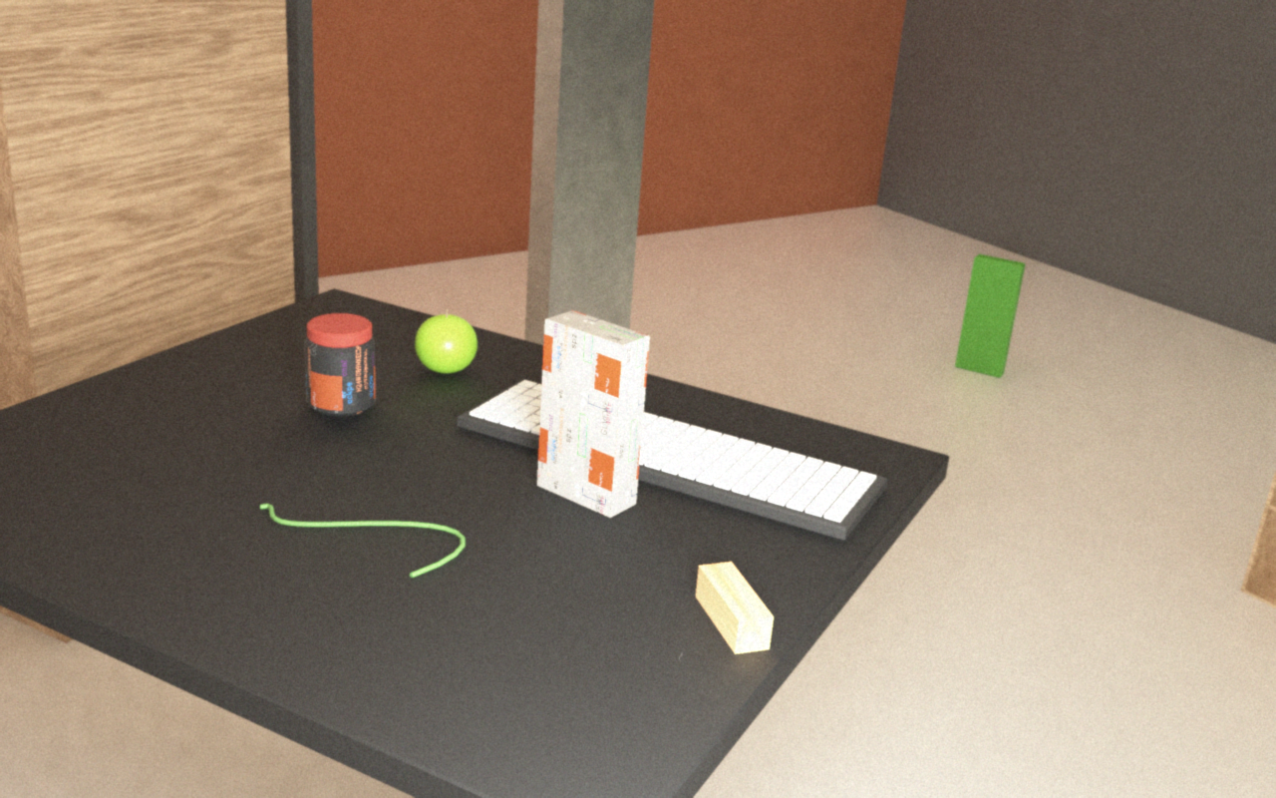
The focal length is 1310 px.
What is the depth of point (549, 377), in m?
1.236
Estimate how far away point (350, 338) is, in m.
1.368
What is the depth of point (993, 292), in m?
3.600
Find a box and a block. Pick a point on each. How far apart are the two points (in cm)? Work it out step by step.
Box: at (592, 411), depth ≈ 121.3 cm
Block: at (734, 607), depth ≈ 105.0 cm
Difference in the image plane ≈ 19.6 cm
Depth difference = 121.3 − 105.0 = 16.3 cm
Straight-line distance = √(difference in the image plane² + depth difference²) = √(19.6² + 16.3²) = 25.5 cm
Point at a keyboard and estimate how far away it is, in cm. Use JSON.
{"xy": [710, 466], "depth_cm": 131.6}
